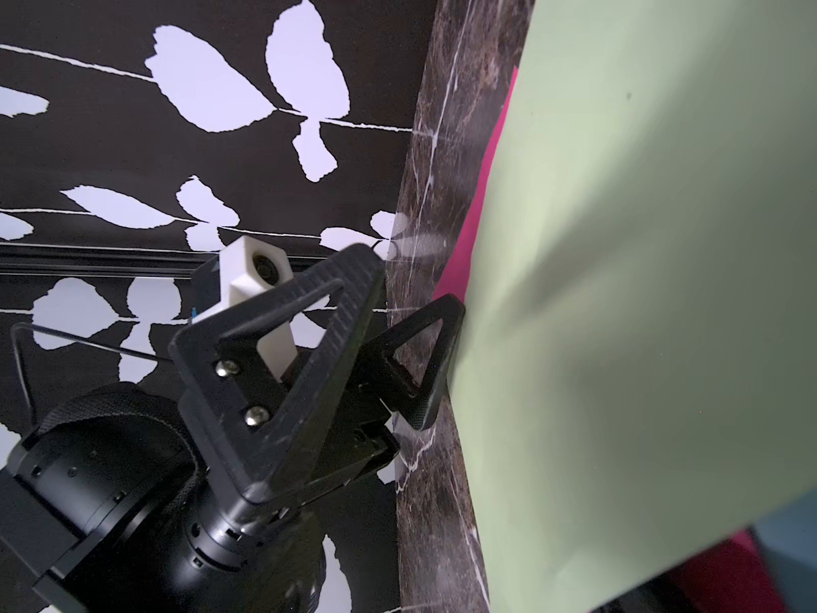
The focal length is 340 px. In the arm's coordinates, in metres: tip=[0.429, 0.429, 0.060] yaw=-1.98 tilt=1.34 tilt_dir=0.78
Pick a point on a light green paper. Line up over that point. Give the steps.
Light green paper: pixel (680, 173)
Where the gripper would land: (580, 491)
Offset right in the picture ≈ 0.026 m
Offset up in the picture ≈ 0.080 m
Picture right, in the arm's axes = (cos(yaw), sin(yaw)) = (cos(-1.98), sin(-1.98)) = (-0.398, -0.917)
Picture up, in the arm's axes = (-sin(yaw), cos(yaw)) = (0.917, -0.398)
Move = offset right × picture right + offset up × picture up = 0.026 × (-0.398, -0.917) + 0.080 × (0.917, -0.398) = (0.063, -0.056) m
Goal = tip + move = (0.429, 0.429) + (0.063, -0.056) = (0.492, 0.373) m
Length of the move = √(0.063² + (-0.056)²) = 0.084 m
Already lined up (within 0.02 m)? 0.084 ≥ 0.02, so no
